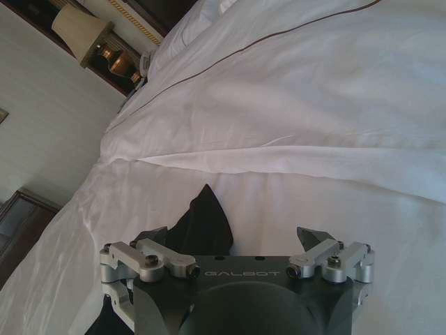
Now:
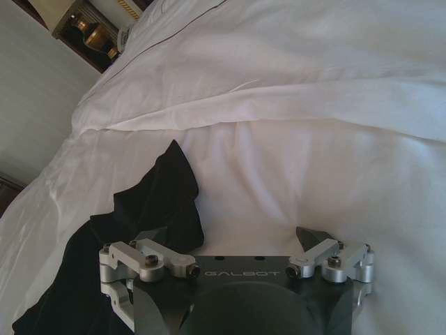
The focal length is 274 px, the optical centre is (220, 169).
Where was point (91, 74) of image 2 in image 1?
[116, 97]
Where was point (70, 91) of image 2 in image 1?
[96, 114]
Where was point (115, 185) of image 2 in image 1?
[149, 224]
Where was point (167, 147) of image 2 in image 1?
[200, 191]
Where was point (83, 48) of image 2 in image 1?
[108, 74]
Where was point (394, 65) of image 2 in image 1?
[437, 137]
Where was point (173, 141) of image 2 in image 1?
[206, 185]
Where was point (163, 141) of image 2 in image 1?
[195, 183]
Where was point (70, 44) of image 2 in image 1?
[96, 70]
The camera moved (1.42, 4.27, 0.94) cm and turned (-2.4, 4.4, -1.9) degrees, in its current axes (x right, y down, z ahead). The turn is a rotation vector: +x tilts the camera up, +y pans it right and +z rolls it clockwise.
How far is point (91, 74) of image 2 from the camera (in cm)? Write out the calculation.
Same point in image 1: (116, 97)
Lens distortion: small
Without the rotation = (116, 97) rotated by (2.4, -4.4, 1.9) degrees = (92, 78)
Shift in y = 78 - 74 = 4 px, too small to triangulate
Estimated depth ~ 326.9 cm
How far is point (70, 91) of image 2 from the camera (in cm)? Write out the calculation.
Same point in image 1: (96, 114)
Lens distortion: small
Without the rotation = (96, 114) rotated by (2.4, -4.4, 1.9) degrees = (70, 95)
Shift in y = 95 - 91 = 4 px, too small to triangulate
Estimated depth ~ 314.8 cm
